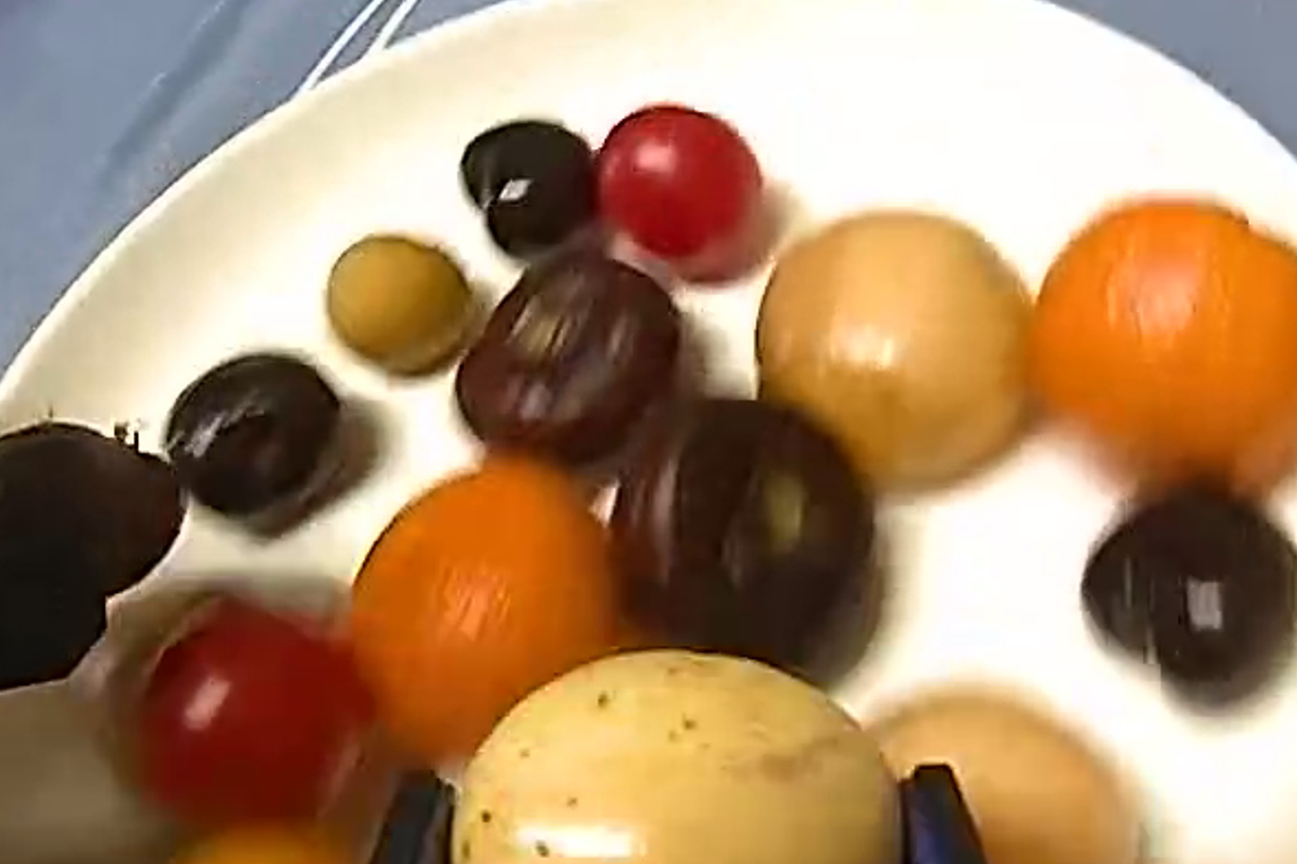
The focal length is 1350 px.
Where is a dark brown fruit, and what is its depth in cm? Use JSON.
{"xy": [746, 511], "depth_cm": 18.5}
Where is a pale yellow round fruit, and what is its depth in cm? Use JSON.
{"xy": [673, 858], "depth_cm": 9.9}
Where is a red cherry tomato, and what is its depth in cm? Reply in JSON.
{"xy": [245, 730], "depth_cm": 17.3}
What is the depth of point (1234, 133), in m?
0.21
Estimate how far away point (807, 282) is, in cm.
20.9
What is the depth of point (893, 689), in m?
0.20
